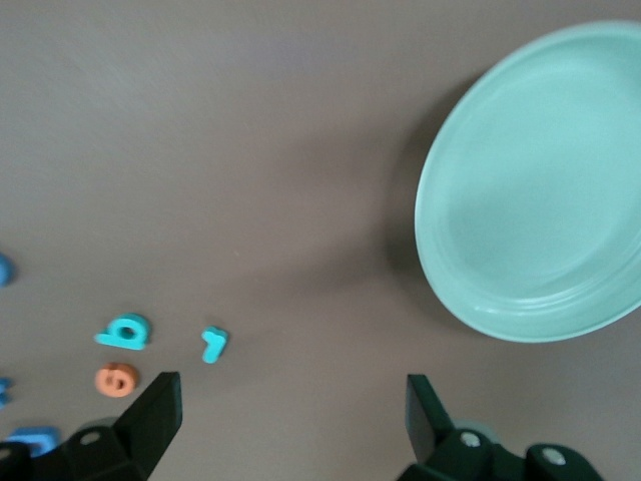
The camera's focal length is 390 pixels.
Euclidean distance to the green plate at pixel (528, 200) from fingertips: 20 cm
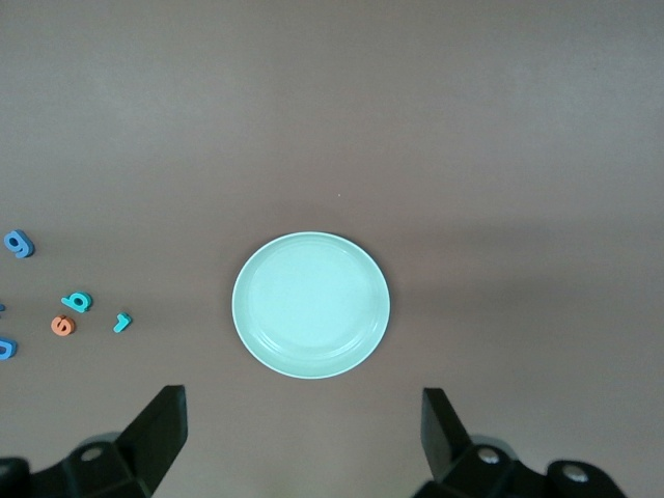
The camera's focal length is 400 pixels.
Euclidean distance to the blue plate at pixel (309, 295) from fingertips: 36 cm
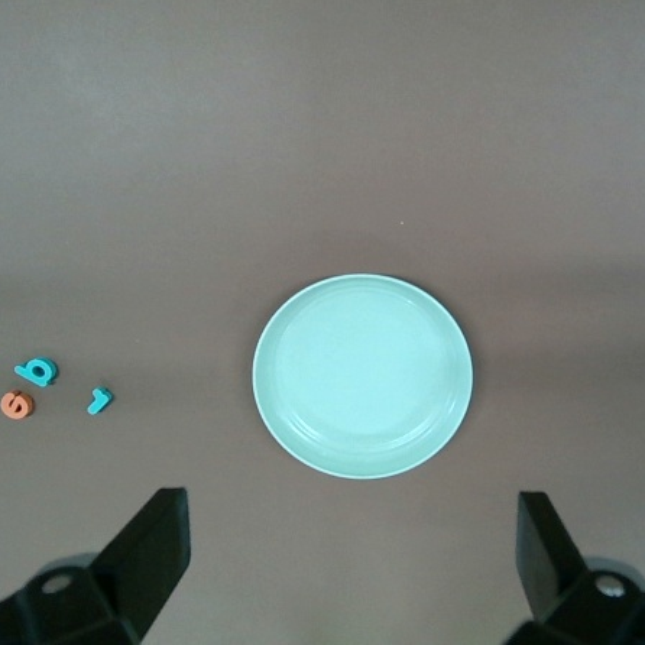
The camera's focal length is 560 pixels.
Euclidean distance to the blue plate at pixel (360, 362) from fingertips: 36 cm
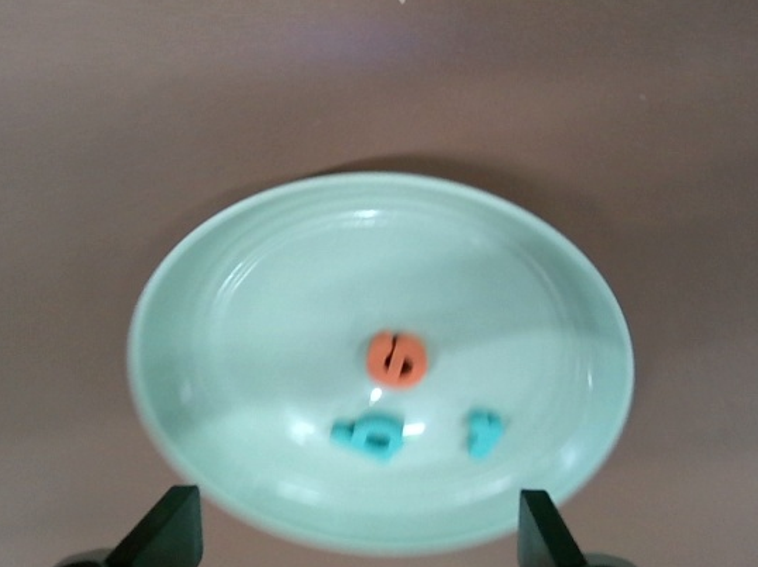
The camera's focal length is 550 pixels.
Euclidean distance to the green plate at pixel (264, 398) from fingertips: 10 cm
